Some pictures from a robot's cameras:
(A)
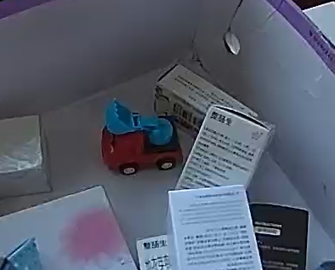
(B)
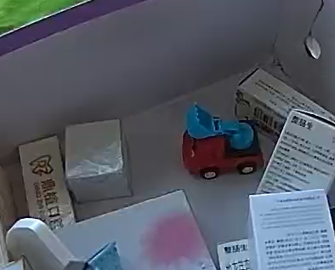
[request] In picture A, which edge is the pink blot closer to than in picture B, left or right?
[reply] left
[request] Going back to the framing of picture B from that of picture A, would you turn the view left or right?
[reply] left
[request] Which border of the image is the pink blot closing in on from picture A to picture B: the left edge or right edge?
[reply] right edge
